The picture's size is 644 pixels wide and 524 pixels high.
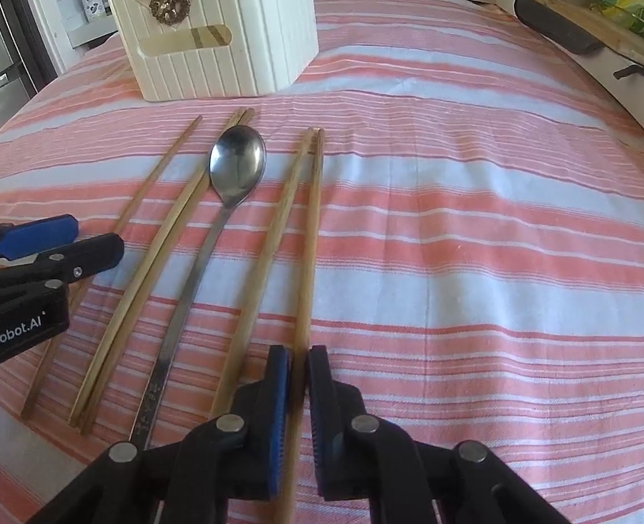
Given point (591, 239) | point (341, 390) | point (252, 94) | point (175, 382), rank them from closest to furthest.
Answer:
1. point (341, 390)
2. point (175, 382)
3. point (591, 239)
4. point (252, 94)

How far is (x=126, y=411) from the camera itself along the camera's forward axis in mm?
113

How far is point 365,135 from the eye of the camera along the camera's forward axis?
209 millimetres

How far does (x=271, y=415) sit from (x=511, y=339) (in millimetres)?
98

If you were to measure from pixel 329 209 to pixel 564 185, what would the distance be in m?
0.151

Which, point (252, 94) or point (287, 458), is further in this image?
point (252, 94)

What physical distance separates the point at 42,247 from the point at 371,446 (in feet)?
0.601

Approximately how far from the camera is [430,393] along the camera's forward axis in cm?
11.5

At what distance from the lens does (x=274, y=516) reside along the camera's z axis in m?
0.090

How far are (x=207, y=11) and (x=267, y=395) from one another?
253 mm

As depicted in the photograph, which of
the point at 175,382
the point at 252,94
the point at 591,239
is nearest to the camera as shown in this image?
the point at 175,382

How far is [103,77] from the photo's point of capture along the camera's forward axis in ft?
1.161

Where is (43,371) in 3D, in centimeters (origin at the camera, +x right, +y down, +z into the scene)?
(-13.3, 5.3, 12.1)

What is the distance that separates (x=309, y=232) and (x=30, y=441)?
170 millimetres

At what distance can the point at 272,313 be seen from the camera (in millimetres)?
138

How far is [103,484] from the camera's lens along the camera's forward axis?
4.9cm

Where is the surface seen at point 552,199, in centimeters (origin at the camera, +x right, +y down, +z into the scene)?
(13.5, -3.6, 16.8)

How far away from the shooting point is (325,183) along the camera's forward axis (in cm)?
18.3

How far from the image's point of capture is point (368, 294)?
0.141 metres

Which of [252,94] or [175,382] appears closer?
[175,382]

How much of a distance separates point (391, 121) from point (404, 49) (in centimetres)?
15.2

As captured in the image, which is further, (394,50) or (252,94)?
(394,50)

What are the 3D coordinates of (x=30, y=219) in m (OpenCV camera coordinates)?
(-0.217, -0.032, 0.191)
